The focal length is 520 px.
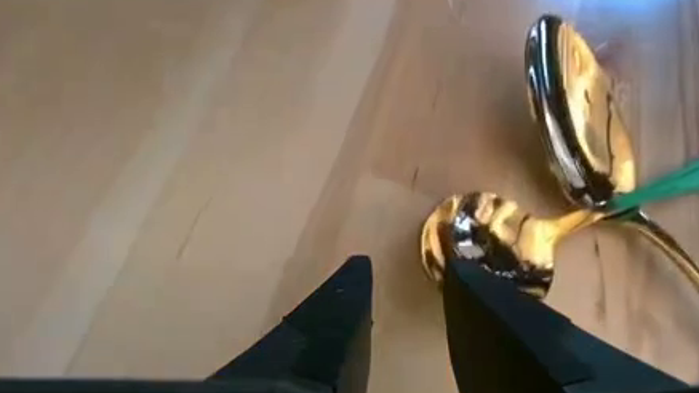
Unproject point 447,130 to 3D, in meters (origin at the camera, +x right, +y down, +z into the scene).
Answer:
(0.030, -0.020, 0.158)

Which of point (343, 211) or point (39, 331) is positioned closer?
point (39, 331)

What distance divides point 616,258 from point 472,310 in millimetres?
103

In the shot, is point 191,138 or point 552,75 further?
point 552,75

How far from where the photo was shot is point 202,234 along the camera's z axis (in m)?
0.12

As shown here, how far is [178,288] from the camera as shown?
114 millimetres

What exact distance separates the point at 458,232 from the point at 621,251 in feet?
0.22

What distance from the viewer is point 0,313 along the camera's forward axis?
10.1 centimetres

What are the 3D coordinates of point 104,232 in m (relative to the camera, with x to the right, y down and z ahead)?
(-0.054, 0.008, 0.114)

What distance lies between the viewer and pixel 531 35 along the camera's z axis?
15.8 cm

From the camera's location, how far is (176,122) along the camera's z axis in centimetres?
13.0

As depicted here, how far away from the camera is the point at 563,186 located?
0.16 metres

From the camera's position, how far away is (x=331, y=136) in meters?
0.14

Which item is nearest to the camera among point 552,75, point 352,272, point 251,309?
point 352,272

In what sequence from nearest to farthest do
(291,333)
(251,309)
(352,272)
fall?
(291,333) < (352,272) < (251,309)

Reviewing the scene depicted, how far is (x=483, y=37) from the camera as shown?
18.1cm

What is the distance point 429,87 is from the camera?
16.3cm

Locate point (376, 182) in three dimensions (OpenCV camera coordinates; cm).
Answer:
(0.7, -0.4, 14.2)

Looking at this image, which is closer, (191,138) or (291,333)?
(291,333)

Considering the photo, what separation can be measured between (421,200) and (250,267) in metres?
0.05

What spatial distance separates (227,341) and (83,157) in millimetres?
54

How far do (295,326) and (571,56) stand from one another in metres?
0.12

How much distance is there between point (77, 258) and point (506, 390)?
91 millimetres
